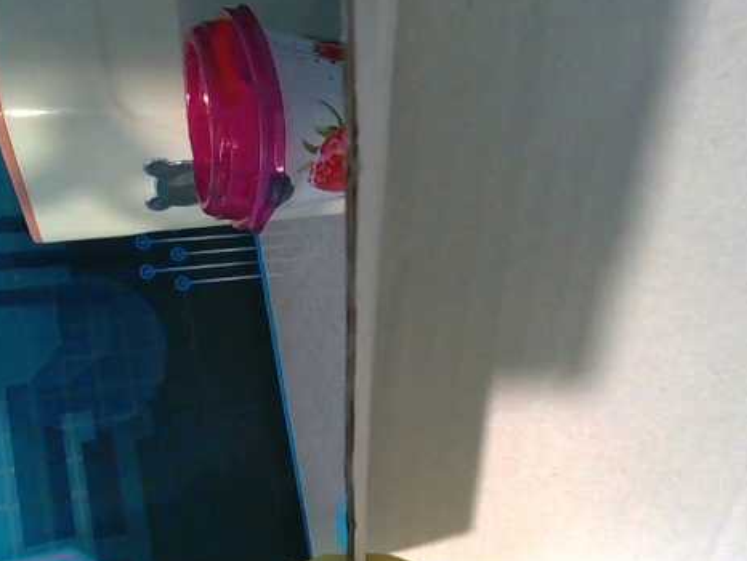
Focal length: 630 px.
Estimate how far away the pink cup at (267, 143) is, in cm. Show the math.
Physical size ≈ 7.3 cm
Edges: (261, 30), (272, 215)
Size in pixels = sqrt((272 - 261)^2 + (215 - 30)^2) = 185 px
Depth = focal length * physical size / size in pixels = 630 * 7.3 / 185 = 24.9 cm
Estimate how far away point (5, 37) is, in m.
0.28
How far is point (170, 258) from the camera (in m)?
0.76
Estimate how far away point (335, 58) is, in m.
0.26
